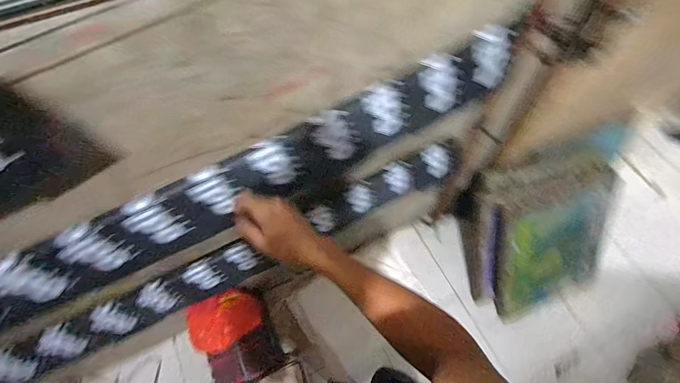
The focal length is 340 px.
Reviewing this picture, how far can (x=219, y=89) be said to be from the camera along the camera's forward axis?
0.602m

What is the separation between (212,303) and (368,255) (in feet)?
2.183

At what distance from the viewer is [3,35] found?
381 mm

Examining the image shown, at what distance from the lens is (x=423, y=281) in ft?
4.786

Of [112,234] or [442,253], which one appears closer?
[112,234]

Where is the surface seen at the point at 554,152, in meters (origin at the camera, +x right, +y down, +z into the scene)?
(0.725, -0.131, 1.147)

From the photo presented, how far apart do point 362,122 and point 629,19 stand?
0.649 metres

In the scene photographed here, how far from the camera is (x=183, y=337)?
1.335 m

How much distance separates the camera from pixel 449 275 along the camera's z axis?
4.987 ft

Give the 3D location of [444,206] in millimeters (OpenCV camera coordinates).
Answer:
(481, 69, 1564)

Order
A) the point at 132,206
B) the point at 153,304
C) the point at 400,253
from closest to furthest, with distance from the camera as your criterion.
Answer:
the point at 132,206 → the point at 153,304 → the point at 400,253

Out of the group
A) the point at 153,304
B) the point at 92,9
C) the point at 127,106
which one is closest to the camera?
the point at 92,9

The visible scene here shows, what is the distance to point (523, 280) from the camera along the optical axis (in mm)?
1392

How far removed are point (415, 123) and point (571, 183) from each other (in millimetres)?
802

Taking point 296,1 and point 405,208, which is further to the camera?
point 405,208

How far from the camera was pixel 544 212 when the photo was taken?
1.255 metres

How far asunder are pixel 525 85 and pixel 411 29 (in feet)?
1.461

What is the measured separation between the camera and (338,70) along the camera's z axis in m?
0.679

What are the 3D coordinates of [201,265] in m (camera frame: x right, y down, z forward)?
(-0.358, 0.192, 0.878)

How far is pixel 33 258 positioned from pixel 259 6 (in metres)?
0.552

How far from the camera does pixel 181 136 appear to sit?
62.9 centimetres

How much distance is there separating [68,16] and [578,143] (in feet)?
4.410

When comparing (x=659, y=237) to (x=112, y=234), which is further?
(x=659, y=237)
